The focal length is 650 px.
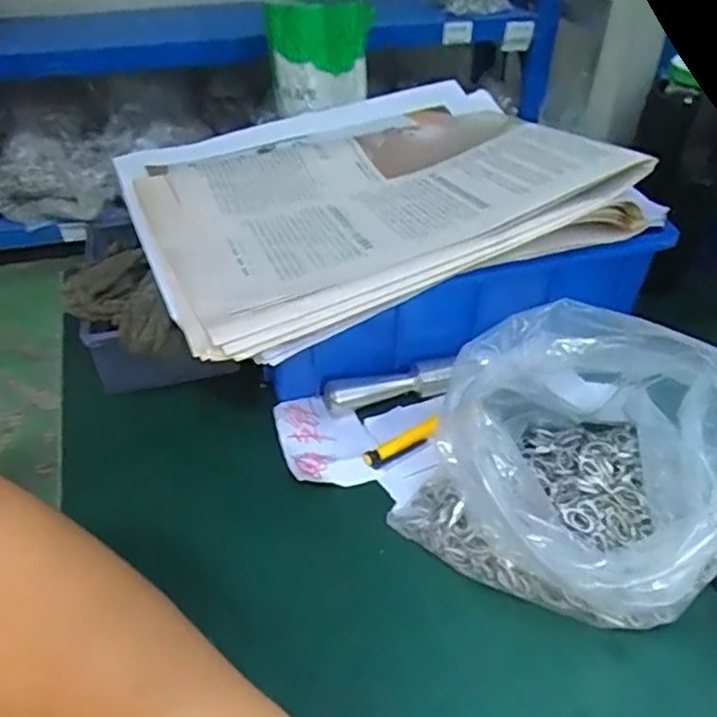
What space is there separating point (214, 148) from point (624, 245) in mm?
317

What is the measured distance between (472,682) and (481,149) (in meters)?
0.326

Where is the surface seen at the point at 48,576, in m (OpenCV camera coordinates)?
(-0.121, 0.085, 0.253)

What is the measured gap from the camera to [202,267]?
0.371 meters

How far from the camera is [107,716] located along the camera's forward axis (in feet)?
0.728

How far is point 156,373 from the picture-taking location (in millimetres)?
433

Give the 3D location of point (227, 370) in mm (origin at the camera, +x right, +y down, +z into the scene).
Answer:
(-93, 8, 458)

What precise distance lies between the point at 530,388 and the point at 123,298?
0.251 metres

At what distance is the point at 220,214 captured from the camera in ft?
1.347

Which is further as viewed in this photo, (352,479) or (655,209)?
(655,209)

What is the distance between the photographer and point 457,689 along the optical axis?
0.966 ft

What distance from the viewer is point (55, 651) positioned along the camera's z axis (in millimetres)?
234

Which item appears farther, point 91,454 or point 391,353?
point 391,353

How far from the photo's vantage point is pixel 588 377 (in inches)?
14.15

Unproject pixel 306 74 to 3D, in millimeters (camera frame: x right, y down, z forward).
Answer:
(-115, -623, 1419)

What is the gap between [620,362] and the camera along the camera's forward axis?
0.347m

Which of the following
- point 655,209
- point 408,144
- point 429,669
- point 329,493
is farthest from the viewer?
point 408,144

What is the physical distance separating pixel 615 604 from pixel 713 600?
0.088 meters

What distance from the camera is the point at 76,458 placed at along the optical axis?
378 millimetres

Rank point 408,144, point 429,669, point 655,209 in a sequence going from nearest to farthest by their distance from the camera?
point 429,669
point 655,209
point 408,144

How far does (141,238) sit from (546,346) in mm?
250

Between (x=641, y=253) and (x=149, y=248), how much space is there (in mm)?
318

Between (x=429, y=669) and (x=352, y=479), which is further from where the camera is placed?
(x=352, y=479)
